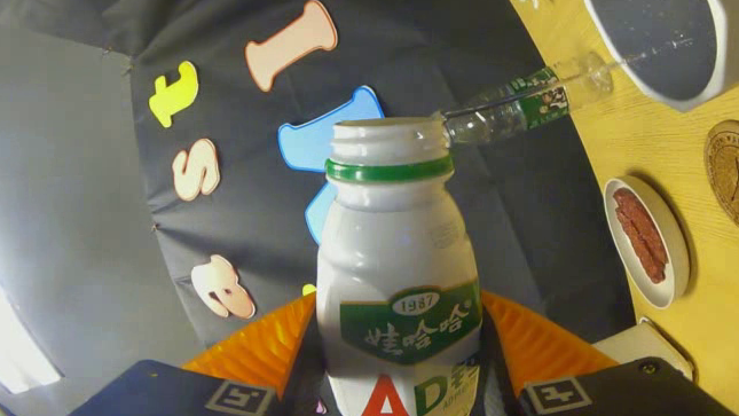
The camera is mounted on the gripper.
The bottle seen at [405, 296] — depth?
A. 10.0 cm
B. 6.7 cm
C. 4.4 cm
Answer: A
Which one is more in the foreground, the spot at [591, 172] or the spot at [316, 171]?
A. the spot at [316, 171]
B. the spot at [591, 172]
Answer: B
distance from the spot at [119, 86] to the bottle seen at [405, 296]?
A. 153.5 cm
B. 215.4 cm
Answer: A
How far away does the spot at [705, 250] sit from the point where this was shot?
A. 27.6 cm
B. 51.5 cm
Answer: A
